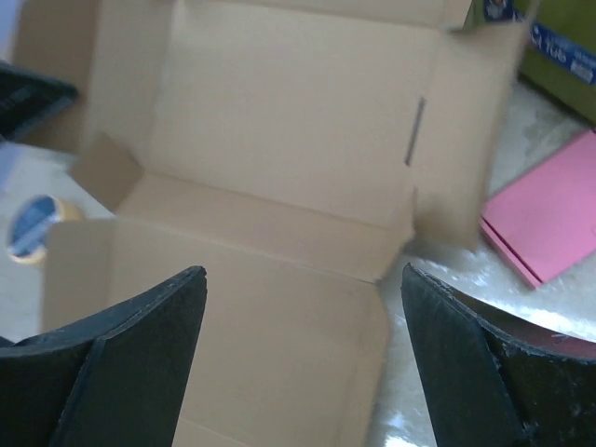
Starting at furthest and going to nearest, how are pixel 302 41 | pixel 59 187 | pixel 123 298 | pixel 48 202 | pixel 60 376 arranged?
pixel 59 187
pixel 48 202
pixel 123 298
pixel 302 41
pixel 60 376

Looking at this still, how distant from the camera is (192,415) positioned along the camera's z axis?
38.2 cm

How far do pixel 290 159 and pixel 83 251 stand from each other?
215 millimetres

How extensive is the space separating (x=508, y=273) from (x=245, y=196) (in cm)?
25.8

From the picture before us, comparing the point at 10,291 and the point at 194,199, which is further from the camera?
the point at 10,291

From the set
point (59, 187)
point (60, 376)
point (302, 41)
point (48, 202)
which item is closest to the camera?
point (60, 376)

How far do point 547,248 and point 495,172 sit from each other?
93 millimetres

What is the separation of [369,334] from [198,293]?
243 mm

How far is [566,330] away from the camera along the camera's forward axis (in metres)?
0.293

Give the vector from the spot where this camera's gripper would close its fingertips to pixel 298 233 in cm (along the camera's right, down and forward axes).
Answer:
(-0.6, -1.4, 21.4)

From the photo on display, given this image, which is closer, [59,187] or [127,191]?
[127,191]

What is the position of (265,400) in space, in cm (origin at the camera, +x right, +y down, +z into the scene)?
(-3.9, 17.0, 36.1)

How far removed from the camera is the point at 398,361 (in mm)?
331

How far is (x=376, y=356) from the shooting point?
338mm

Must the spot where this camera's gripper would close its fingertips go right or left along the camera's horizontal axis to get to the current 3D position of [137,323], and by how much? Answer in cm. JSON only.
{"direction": "left", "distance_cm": 3.9}

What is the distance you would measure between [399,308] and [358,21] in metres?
0.268

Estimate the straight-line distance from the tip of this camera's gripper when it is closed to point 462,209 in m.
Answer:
0.178

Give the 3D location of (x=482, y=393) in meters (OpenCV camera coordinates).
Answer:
(0.039, 0.037, 0.081)

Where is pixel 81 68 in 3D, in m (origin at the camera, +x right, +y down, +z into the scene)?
(-0.208, -0.149, 0.336)

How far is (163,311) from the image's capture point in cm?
10.4

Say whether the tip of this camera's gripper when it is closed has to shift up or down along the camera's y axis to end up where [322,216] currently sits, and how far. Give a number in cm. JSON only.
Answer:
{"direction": "up", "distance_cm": 3.1}

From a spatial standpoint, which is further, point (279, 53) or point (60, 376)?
point (279, 53)

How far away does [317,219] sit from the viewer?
0.367m

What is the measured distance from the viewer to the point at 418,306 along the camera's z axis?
126 millimetres

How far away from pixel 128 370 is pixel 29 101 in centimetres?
32.7

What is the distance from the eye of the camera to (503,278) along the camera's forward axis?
0.321 meters

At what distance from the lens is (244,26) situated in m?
0.353
